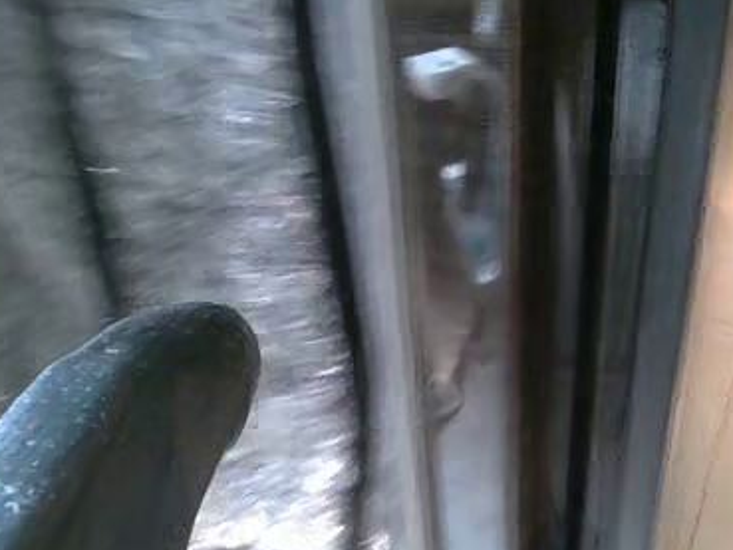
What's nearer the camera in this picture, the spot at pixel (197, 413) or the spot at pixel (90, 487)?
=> The spot at pixel (90, 487).
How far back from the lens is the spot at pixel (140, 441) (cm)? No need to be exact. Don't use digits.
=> Seven centimetres.
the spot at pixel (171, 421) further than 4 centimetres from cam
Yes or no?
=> Yes.
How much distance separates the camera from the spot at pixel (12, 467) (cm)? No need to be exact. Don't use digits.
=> Six centimetres.
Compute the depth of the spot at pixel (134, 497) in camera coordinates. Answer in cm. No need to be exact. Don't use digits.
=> Seven centimetres.
